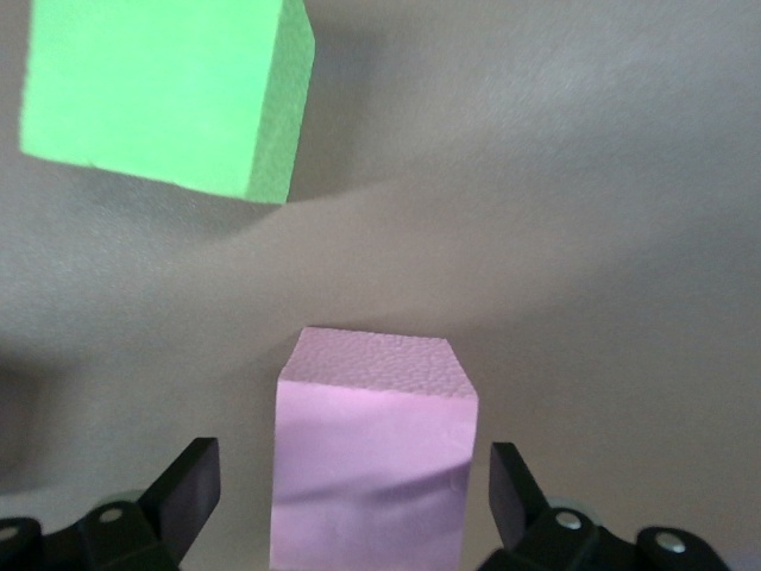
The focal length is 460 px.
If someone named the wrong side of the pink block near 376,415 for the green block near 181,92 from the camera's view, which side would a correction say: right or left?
Left
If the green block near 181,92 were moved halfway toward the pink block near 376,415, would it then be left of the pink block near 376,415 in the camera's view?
Yes
